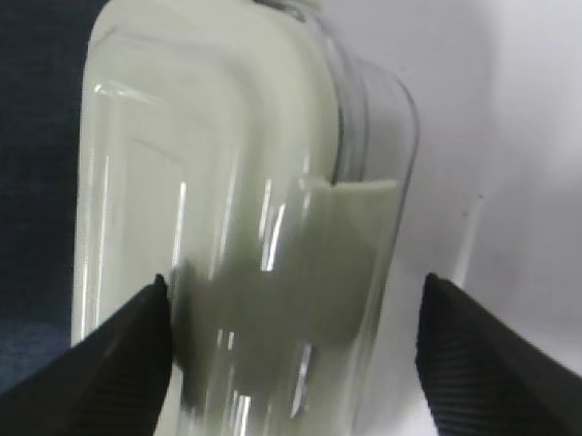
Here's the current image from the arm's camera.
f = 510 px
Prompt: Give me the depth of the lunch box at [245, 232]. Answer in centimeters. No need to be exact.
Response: 10

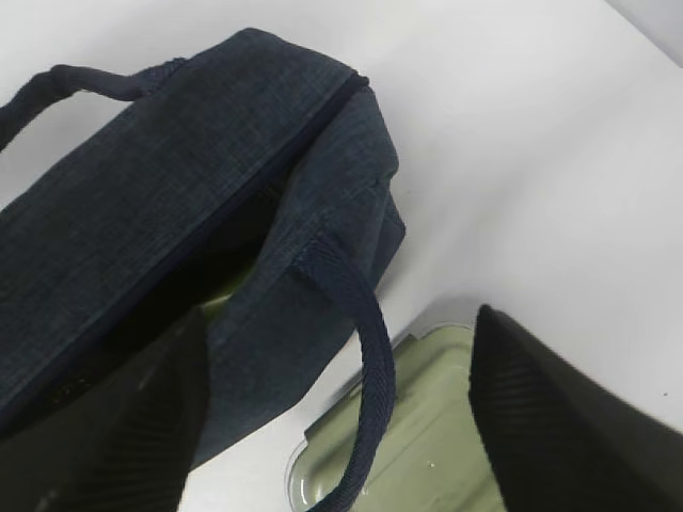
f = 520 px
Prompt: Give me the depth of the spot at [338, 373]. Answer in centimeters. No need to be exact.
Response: 34

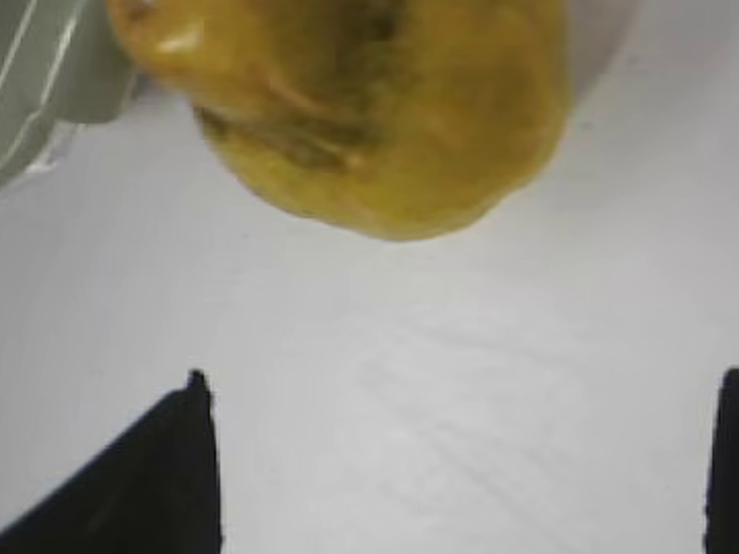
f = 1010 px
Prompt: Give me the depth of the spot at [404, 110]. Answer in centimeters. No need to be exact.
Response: 17

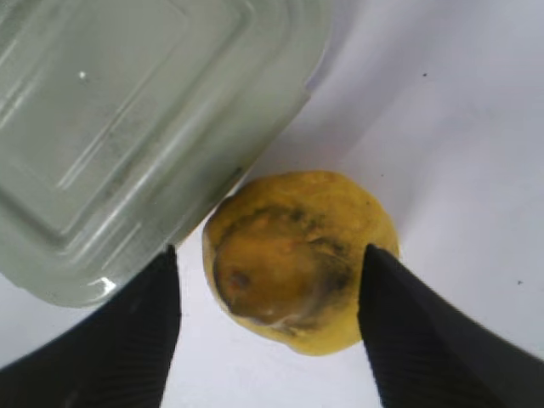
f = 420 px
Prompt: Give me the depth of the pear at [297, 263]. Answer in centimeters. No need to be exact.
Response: 12

